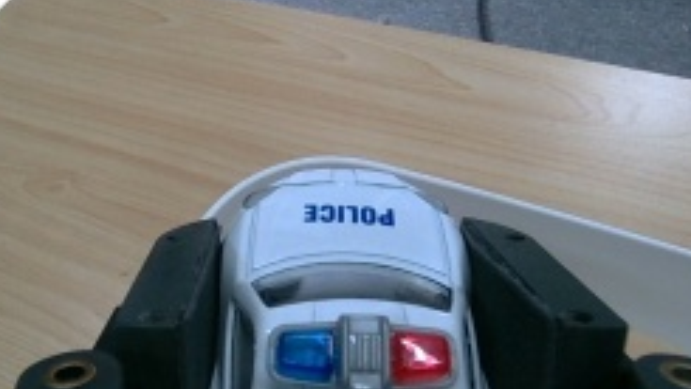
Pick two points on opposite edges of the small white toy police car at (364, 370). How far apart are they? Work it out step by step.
Real span: about 3.7 cm
Edge pixels: (215, 370), (480, 370)
Span in the image = 480 - 215 = 265 px
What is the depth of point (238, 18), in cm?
45.5
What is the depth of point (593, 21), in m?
1.333
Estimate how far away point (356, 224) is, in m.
0.092
